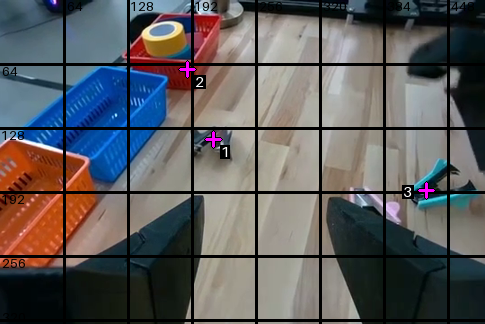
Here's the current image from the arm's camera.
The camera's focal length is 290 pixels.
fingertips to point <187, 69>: 35 cm
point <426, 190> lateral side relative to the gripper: right
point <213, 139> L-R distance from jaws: left: 4 cm
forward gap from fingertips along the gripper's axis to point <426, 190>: 17 cm
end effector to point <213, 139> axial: 25 cm
